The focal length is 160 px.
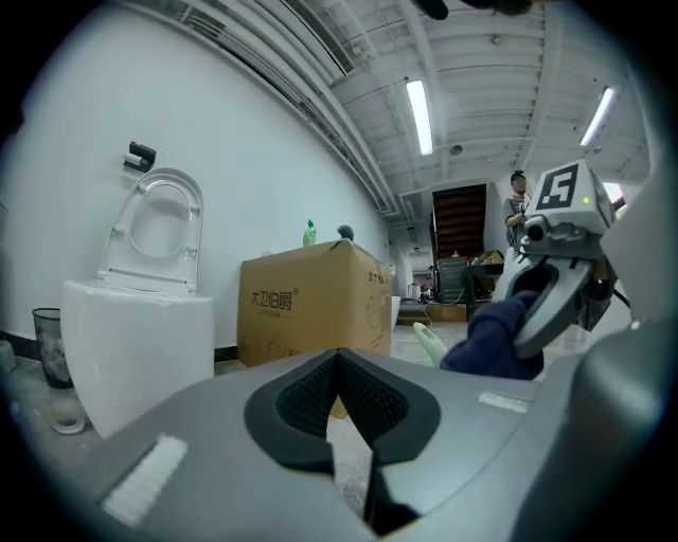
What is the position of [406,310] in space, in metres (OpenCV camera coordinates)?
(1.192, 0.738, 2.708)

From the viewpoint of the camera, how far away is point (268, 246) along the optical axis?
1.163 m

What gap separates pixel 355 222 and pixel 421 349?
2058 millimetres

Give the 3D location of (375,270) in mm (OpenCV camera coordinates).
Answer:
(161, 3, 713)

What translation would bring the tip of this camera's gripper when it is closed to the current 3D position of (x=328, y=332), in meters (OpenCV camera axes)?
(-0.046, 0.166, 0.423)

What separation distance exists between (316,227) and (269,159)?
806 mm

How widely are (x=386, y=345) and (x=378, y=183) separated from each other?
2906mm

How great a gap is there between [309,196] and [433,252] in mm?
4156

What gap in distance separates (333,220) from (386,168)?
1.864 metres

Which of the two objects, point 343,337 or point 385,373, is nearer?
point 385,373

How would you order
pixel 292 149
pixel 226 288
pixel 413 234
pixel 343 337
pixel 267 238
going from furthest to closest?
pixel 413 234
pixel 292 149
pixel 267 238
pixel 226 288
pixel 343 337

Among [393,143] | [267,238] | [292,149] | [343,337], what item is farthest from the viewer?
[393,143]

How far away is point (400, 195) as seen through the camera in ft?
10.488

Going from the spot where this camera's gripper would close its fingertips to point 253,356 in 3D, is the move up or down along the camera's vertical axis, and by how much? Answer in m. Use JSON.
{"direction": "down", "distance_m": 0.423}

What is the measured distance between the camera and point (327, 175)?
6.414 ft

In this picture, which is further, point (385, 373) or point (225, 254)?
point (225, 254)

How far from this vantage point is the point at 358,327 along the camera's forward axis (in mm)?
547

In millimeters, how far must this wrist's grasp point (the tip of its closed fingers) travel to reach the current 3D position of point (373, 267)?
603

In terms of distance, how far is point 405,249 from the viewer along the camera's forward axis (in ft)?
17.051

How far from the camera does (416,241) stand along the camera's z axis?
4955mm

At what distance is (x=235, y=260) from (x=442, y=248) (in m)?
4.894

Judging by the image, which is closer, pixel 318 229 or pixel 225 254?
pixel 225 254

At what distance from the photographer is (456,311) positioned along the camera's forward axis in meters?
2.354

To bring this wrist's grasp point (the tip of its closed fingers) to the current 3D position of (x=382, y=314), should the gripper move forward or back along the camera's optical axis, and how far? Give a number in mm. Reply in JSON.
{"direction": "forward", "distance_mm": 629}

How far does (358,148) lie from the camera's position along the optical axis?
2061 mm

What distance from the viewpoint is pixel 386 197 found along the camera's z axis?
320.8 cm

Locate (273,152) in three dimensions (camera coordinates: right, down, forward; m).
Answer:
(-0.601, -1.068, 1.208)
